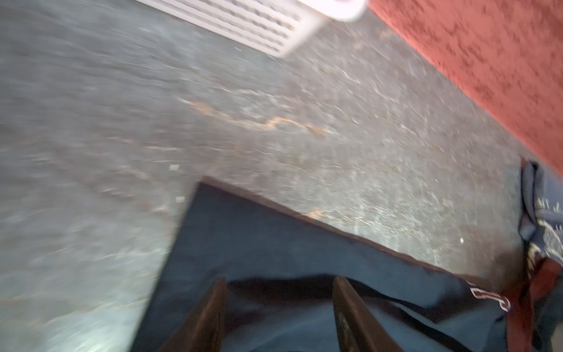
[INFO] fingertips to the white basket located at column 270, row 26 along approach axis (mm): 173
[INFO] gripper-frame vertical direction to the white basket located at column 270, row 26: up
